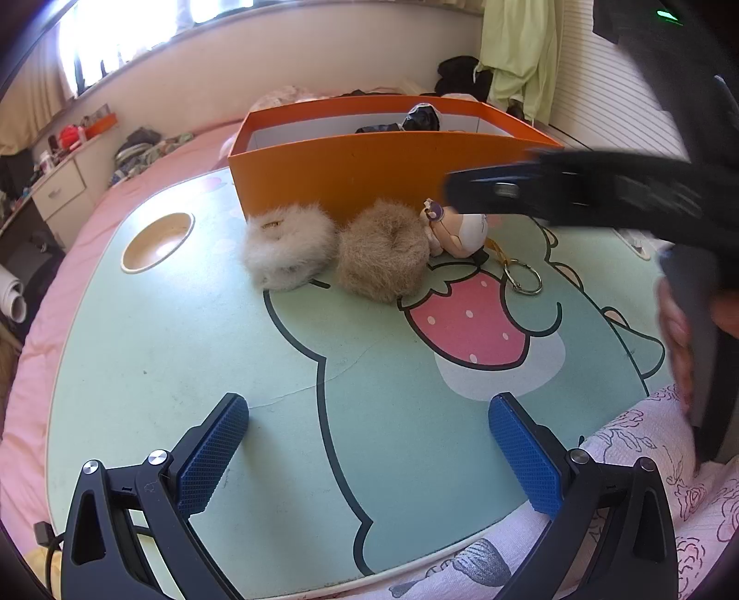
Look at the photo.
Need the farther of the doll keychain at <462, 231> and pixel <180, 227> from the camera.
Pixel <180, 227>.
Need the farther of the orange box at <370, 166> and pixel <190, 218> from the camera.
Pixel <190, 218>.
Need the farther of pixel <172, 351> and pixel <522, 461> from the camera.
Pixel <172, 351>.
Need the farther of the white fluffy scrunchie at <287, 251> and pixel <234, 231> from the camera.
Pixel <234, 231>.
Need the farther of the tan fluffy scrunchie at <381, 251> and pixel <527, 436> from the camera.
The tan fluffy scrunchie at <381, 251>.
How far from the camera would you say pixel <232, 128> is? A rough figure will do.
95 cm.
distance from the white fluffy scrunchie at <287, 251> to the tan fluffy scrunchie at <381, 251>? A rough figure will do.
5 cm.
